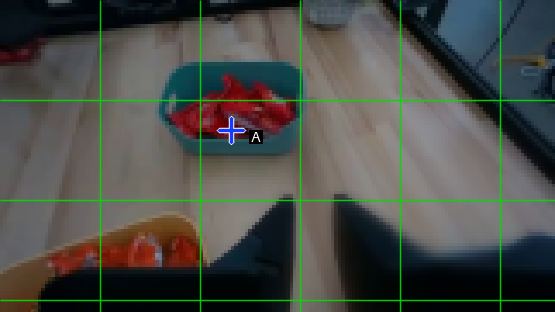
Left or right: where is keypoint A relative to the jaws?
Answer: left
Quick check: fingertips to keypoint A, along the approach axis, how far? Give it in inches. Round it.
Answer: 8
